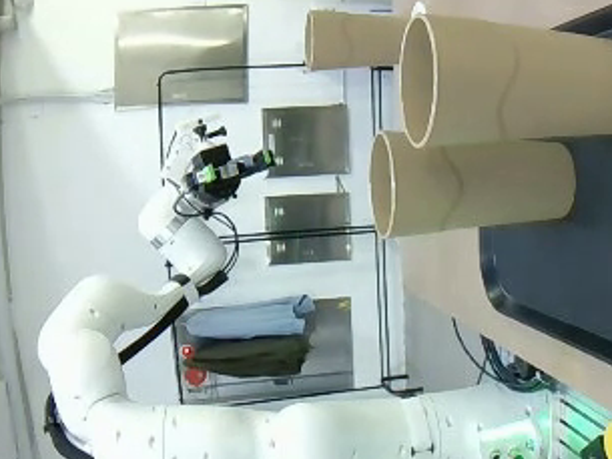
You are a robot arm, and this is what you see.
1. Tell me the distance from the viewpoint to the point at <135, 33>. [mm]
4382
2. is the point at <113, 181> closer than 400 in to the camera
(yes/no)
Yes
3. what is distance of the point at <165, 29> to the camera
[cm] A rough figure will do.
439
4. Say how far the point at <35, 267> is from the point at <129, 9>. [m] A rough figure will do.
1.69
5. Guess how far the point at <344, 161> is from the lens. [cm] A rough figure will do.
435
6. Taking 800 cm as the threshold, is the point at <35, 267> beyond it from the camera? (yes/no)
No
